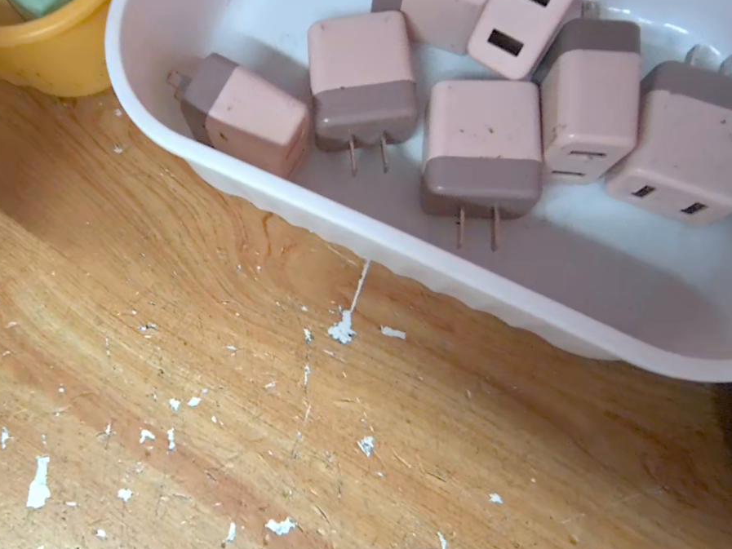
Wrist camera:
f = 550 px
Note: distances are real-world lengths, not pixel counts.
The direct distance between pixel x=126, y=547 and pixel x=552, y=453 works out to 170 millimeters.
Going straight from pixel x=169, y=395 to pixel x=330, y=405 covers 67 millimeters.
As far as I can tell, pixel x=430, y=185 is 218 millimeters from the camera.
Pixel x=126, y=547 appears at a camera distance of 206 millimeters.
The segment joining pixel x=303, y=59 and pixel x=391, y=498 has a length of 181 millimeters.
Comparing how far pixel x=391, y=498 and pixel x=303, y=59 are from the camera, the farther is pixel x=303, y=59.
